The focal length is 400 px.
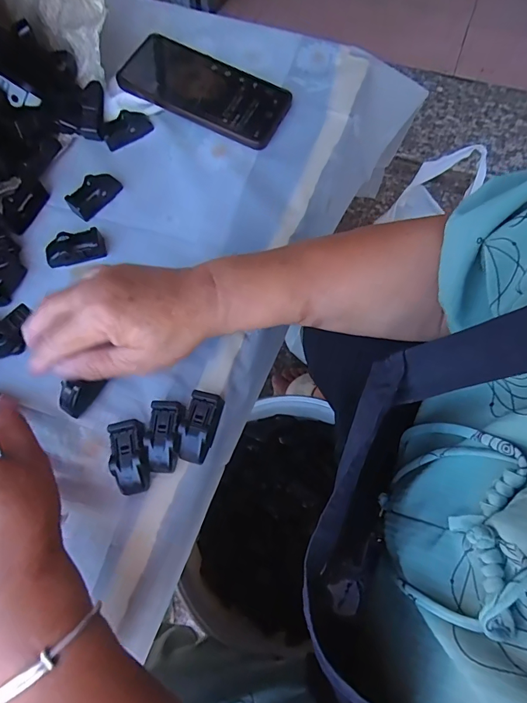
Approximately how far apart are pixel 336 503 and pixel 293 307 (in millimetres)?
137

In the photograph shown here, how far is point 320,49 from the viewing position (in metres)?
0.440

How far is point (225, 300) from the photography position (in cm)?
28.0

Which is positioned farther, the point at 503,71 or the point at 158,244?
the point at 503,71

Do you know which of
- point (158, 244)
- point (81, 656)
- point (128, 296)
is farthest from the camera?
point (158, 244)

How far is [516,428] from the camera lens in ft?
0.659

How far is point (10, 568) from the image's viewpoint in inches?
8.18

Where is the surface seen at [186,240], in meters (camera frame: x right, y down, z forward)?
(-0.069, -0.100, 0.363)

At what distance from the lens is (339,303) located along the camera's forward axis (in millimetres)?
295

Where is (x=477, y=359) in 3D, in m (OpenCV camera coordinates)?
(0.101, 0.004, 0.190)

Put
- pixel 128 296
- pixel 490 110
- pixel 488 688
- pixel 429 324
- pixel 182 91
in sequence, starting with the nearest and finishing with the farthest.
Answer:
pixel 488 688
pixel 128 296
pixel 429 324
pixel 182 91
pixel 490 110

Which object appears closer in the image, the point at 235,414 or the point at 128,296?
the point at 128,296

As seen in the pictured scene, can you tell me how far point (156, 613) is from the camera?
0.890 ft

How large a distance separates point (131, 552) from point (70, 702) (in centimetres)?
9.2

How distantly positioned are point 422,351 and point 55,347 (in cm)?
22.6

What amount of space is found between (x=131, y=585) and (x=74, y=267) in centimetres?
25.6

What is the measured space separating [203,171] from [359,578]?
0.365 meters

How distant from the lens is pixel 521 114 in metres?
1.021

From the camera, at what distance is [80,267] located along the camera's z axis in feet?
1.154

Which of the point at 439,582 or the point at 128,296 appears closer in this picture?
the point at 439,582

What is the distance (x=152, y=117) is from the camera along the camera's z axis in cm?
41.2

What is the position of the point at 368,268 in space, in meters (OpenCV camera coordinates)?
(0.075, -0.059, 0.288)

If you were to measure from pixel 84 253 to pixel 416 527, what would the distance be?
1.083 feet
